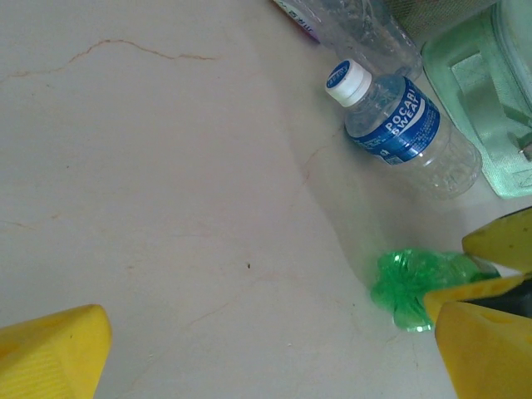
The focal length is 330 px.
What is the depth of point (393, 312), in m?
0.245
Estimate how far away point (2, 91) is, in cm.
15.1
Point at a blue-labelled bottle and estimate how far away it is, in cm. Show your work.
Pixel: (392, 120)
Endpoints: (376, 155), (429, 99)
Apparent size = sqrt((429 - 376)^2 + (155 - 99)^2) = 77 px
True size: about 5.8 cm
Depth = focal length * true size / apparent size = 330 * 5.8 / 77 = 24.9 cm
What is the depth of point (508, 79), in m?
0.353
